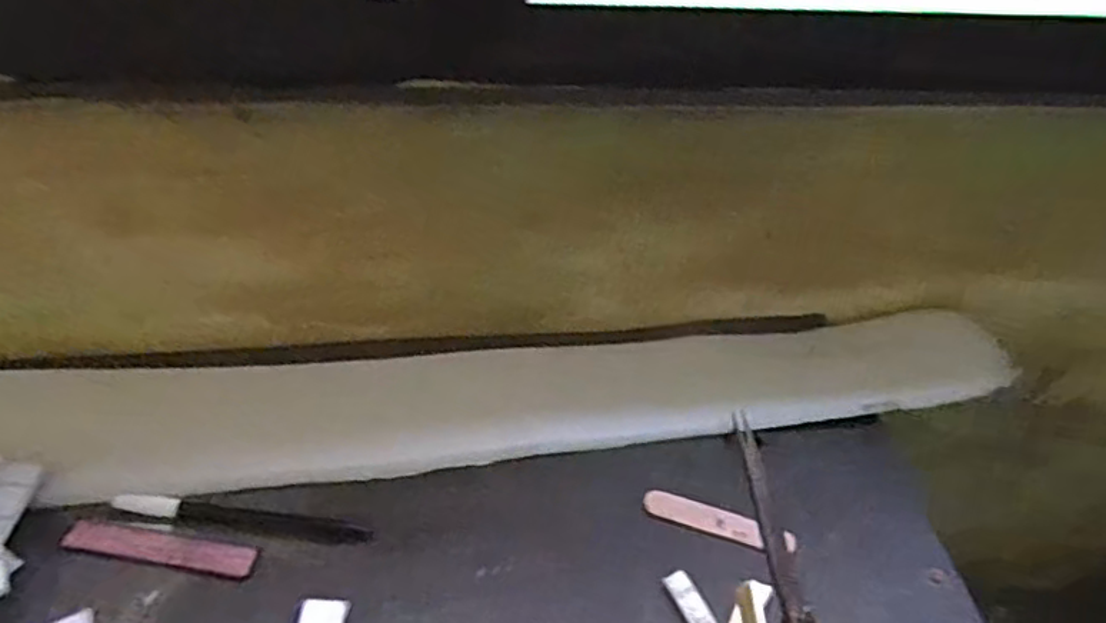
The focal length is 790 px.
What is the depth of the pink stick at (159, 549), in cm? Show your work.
Edge pixels: (66, 531), (254, 565)
Physical span across the line of sight ≈ 10.7 cm
Apparent span = √((254 - 66)² + (565 - 531)²) = 191 px
Depth = focal length · physical span / apparent span = 790 · 10.7 / 191 = 44.3 cm
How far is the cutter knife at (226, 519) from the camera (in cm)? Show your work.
Edge pixels: (110, 501), (372, 537)
Physical span across the line of sight ≈ 15.3 cm
Apparent span = √((372 - 110)² + (537 - 501)²) = 264 px
Depth = focal length · physical span / apparent span = 790 · 15.3 / 264 = 45.8 cm
